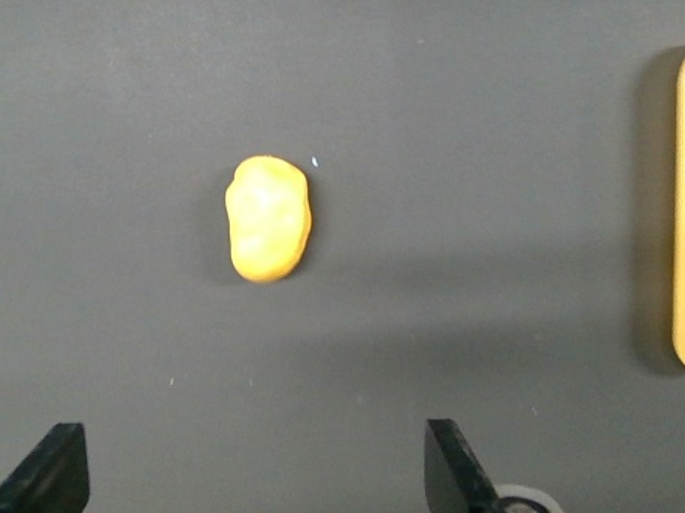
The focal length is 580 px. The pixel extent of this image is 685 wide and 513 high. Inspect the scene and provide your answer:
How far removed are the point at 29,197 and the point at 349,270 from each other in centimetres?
26.3

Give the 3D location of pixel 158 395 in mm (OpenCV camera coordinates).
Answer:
(-155, 117, 478)

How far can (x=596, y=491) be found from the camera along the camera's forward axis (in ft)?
1.697

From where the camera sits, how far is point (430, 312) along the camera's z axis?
47.6 cm

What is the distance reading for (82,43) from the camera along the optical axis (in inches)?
16.44

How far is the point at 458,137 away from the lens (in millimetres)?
449

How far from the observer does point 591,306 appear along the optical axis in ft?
1.583

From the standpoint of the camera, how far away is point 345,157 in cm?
44.7

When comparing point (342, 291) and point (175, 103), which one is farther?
point (342, 291)

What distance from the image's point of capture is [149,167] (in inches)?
17.31

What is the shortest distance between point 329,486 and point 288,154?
0.286 metres

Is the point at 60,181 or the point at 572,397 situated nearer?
the point at 60,181

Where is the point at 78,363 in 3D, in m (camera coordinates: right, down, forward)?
(-0.221, 0.089, 0.469)

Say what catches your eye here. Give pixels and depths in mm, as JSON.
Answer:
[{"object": "potato", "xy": [269, 221], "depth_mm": 405}]

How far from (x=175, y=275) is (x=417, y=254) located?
0.194 metres

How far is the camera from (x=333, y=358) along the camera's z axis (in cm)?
48.0

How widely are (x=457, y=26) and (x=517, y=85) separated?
2.50 inches
